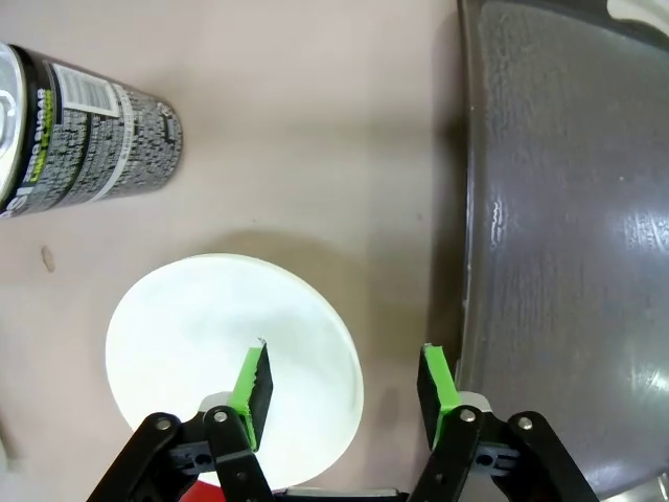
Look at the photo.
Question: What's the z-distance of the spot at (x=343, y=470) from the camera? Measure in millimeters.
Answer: approx. 208 millimeters

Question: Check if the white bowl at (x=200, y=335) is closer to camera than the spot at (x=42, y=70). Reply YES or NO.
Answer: NO

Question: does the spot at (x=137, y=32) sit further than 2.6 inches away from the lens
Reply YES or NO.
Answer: YES

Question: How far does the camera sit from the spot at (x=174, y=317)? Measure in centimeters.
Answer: approx. 14 centimeters

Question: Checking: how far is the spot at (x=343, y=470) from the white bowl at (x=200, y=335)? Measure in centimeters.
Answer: approx. 13 centimeters

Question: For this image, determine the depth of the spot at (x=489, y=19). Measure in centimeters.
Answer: approx. 15 centimeters

